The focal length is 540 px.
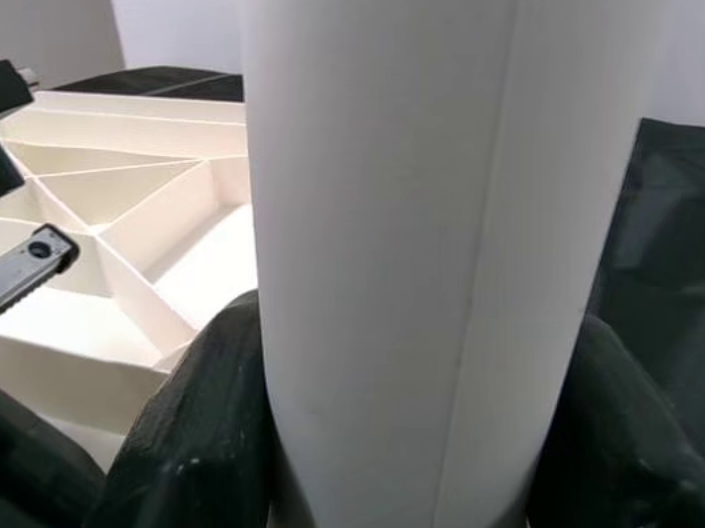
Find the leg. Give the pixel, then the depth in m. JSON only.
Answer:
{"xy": [384, 212], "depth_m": 0.052}

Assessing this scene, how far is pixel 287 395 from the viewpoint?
2.38 inches

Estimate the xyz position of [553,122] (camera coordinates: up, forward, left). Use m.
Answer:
(0.014, 0.053, -0.020)

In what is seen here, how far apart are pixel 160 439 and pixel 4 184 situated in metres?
0.082

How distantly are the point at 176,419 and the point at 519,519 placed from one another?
0.138 feet

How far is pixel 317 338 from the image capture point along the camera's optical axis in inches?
2.18

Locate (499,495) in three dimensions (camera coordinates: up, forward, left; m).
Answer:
(-0.026, 0.061, -0.017)

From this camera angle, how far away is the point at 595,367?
0.062m

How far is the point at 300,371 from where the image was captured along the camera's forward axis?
2.28 inches

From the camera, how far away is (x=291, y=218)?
0.054 metres

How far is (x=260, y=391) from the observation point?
6.2 centimetres

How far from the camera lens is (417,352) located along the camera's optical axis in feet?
0.174

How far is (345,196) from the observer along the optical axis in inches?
2.04
